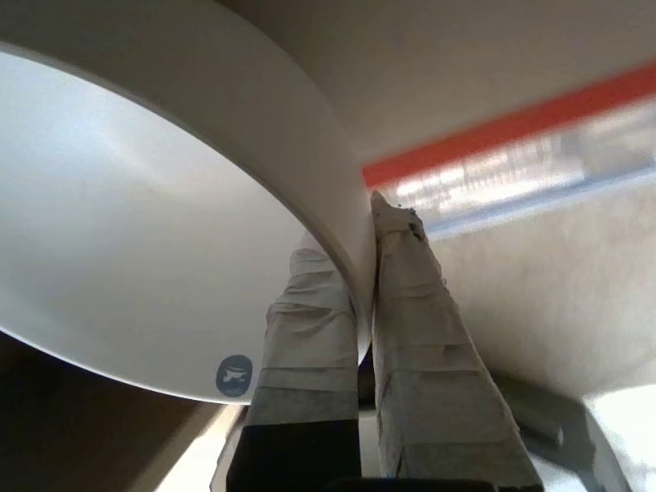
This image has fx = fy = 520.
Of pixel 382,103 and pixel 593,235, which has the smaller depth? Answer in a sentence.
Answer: The closer one is pixel 382,103.
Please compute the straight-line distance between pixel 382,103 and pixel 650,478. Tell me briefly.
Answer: Just about 0.755 m.
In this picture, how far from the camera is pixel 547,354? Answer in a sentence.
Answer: The camera is 0.681 m from pixel 547,354.
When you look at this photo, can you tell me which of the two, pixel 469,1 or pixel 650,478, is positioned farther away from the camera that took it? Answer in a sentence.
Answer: That would be pixel 650,478.
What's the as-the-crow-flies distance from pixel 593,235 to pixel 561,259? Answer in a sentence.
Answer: They're about 0.045 m apart.
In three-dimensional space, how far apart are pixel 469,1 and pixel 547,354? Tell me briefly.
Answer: Somewhere around 0.633 m.
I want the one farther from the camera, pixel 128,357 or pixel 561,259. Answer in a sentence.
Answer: That would be pixel 561,259.
